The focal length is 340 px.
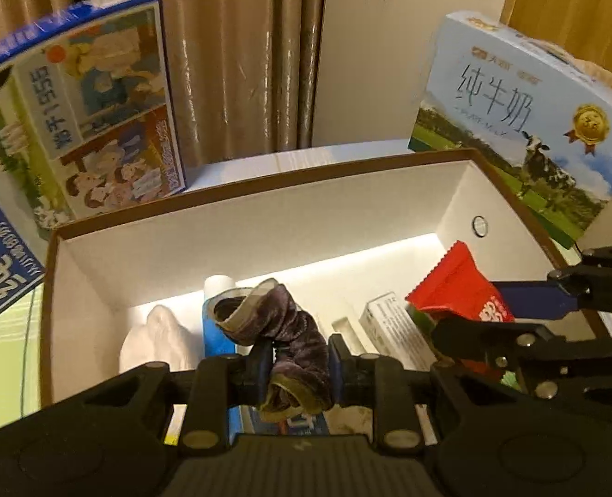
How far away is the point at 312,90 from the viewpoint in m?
1.224

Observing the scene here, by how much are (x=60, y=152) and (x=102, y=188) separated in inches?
2.52

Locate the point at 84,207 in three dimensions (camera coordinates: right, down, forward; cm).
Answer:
(-21.1, -4.1, 27.8)

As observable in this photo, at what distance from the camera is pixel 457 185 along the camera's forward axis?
29.8 cm

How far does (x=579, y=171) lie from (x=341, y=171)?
0.301 m

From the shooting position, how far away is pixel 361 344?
0.815 feet

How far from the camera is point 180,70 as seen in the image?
105.3cm

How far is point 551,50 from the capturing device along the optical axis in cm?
28.3

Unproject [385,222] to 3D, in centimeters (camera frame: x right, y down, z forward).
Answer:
(7.2, -2.4, 30.8)

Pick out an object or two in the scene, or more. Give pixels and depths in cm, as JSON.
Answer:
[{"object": "dark purple velvet scrunchie", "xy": [283, 334], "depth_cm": 13.8}, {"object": "red packet", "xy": [458, 283], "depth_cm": 14.5}, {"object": "pale blue milk carton", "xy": [529, 117], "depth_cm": 31.1}, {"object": "open brown box", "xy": [264, 186], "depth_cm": 22.7}]

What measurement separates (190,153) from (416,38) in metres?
1.041

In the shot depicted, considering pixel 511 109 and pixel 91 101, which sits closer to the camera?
pixel 91 101

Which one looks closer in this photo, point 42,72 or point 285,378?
point 285,378

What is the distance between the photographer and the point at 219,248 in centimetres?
25.8

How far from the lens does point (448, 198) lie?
1.024 ft

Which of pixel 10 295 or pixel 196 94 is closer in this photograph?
pixel 10 295

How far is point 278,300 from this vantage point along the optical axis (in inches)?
5.44

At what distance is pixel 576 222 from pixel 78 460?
1.599 feet
